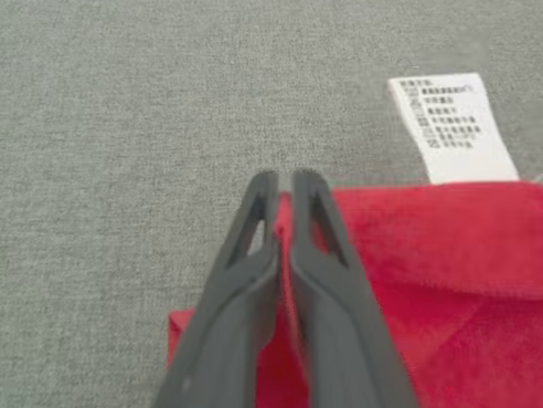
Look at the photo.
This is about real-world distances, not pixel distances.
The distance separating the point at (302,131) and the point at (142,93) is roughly 65 mm.
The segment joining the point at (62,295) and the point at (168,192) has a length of 45 mm.
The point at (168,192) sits 182 mm from the camera.
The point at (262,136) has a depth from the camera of 197 mm.
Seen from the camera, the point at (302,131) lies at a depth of 199 mm.
